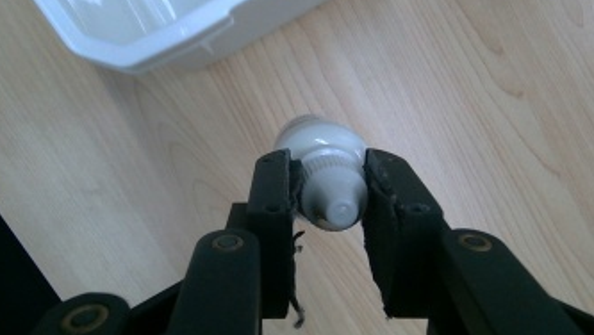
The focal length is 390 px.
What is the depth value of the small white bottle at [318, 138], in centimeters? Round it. 11 cm or so.
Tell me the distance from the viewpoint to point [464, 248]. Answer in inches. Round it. Its depth is about 3 in.
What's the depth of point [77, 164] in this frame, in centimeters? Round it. It's roughly 26 cm from the lens.
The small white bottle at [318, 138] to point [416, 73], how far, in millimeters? Somewhere around 170 mm.
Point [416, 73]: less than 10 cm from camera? no
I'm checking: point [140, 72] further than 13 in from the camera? no
